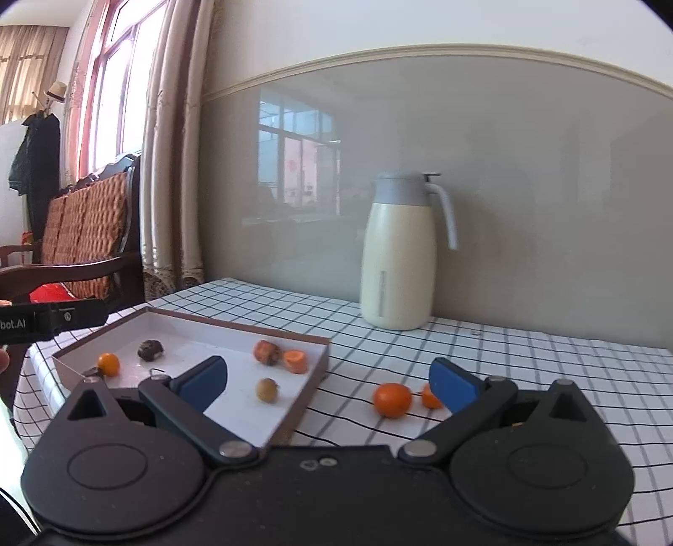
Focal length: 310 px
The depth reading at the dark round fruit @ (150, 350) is 39.5cm.
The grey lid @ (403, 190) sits 49.1cm from the camera.
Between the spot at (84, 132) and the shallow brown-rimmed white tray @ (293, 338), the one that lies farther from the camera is the spot at (84, 132).
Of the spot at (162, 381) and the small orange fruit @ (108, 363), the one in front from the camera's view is the spot at (162, 381).
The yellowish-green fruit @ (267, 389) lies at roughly 33.6cm from the camera.
